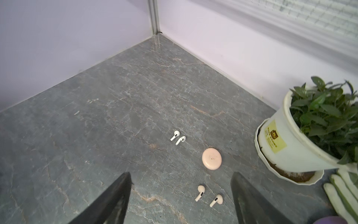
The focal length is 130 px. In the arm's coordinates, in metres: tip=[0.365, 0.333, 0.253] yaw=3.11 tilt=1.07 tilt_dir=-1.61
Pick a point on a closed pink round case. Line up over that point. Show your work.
Closed pink round case: at (211, 158)
Where the gripper would land: (179, 193)
Error right in the picture: about 0.081 m
Error up in the picture: about 0.067 m
Picture right, in the arm's axes = (cos(yaw), sin(yaw)) = (cos(3.11), sin(3.11)) = (-1.000, 0.032)
Picture up, in the arm's axes = (-sin(yaw), cos(yaw)) = (-0.032, -1.000)
Move = error right * picture right + error up * picture up = 0.081 * (-1.000, 0.032) + 0.067 * (-0.032, -1.000) = (-0.083, -0.064) m
Target = tip + move = (0.365, 0.333) + (-0.083, -0.064) = (0.282, 0.269) m
Length of the move = sqrt((-0.083)^2 + (-0.064)^2) = 0.105 m
Lined up before moving (within 0.02 m)? 0.105 >= 0.02, so no
